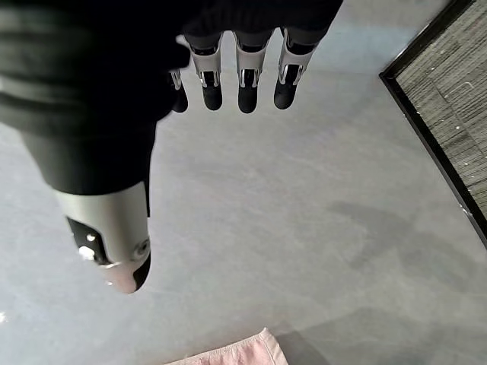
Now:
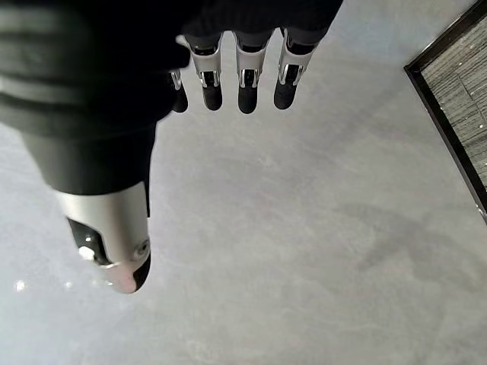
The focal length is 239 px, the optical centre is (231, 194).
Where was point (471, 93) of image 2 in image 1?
[445, 96]
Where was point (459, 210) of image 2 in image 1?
[443, 211]
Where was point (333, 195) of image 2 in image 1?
[319, 204]
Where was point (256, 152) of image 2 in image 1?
[239, 164]
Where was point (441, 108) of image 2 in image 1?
[418, 112]
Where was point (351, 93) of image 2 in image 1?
[330, 102]
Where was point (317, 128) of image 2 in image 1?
[299, 138]
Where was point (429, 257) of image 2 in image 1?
[419, 260]
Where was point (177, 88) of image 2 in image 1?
on the gripper
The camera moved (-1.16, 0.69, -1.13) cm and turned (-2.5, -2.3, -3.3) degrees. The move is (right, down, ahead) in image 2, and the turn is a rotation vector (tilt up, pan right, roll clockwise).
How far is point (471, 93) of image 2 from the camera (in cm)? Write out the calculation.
Same point in image 1: (445, 96)
Lens distortion: small
Without the rotation = (445, 96) rotated by (2.5, 2.3, 3.3) degrees = (473, 93)
Parallax in x = 473 - 471 = 2 px, too small to triangulate
Estimated depth ~ 61.6 cm
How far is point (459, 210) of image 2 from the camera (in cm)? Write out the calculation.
Same point in image 1: (443, 211)
Lens distortion: small
Without the rotation = (443, 211) rotated by (2.5, 2.3, 3.3) degrees = (459, 214)
Parallax in y = 214 - 210 = 4 px, too small to triangulate
Estimated depth ~ 54.1 cm
